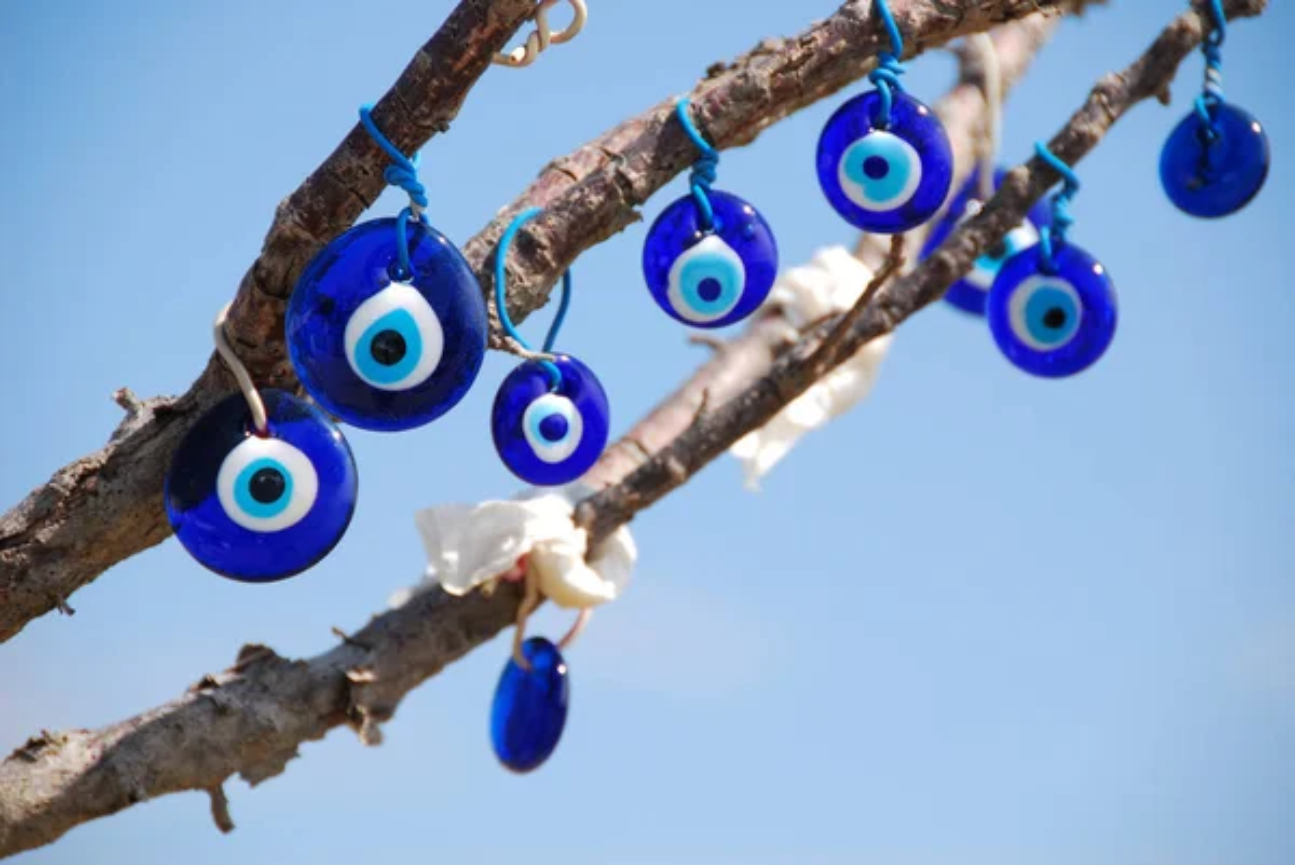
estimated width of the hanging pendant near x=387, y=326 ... 5.6 centimeters
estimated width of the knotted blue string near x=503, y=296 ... 2.3 centimeters
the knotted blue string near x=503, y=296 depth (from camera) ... 67.7 centimeters
